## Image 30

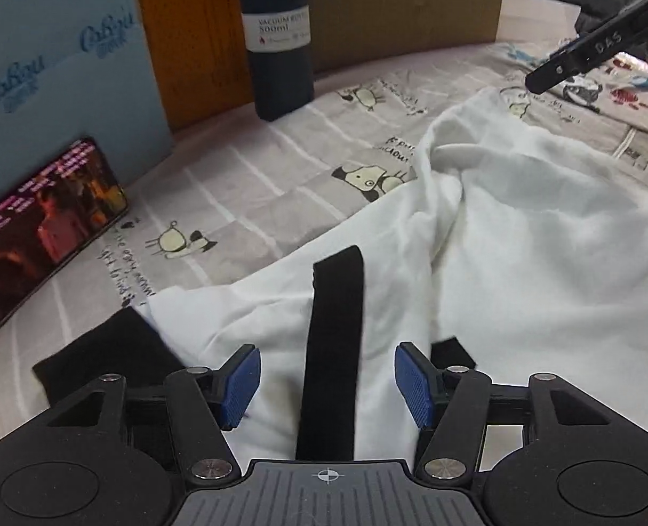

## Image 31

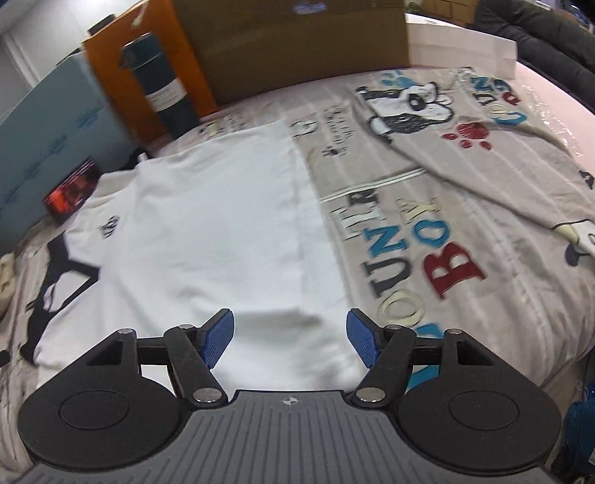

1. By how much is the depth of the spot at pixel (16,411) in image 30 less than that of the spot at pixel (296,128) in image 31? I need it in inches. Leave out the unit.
8
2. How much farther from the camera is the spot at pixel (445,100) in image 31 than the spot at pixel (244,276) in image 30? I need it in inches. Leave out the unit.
4
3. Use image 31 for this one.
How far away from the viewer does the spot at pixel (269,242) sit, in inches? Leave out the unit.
10
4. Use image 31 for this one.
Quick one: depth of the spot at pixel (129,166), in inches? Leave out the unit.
18
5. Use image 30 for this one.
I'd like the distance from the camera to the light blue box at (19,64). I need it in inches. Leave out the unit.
8
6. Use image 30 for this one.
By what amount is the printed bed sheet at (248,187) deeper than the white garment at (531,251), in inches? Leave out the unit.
3
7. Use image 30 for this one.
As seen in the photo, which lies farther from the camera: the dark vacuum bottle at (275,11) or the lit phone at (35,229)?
dark vacuum bottle
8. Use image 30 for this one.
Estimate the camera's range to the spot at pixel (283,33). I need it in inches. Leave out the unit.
13
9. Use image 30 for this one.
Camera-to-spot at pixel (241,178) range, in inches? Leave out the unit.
13
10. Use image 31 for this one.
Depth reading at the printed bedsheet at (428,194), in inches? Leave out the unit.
10
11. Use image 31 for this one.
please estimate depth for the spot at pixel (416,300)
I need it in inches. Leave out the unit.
8
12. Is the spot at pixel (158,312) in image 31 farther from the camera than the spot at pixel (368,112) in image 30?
No
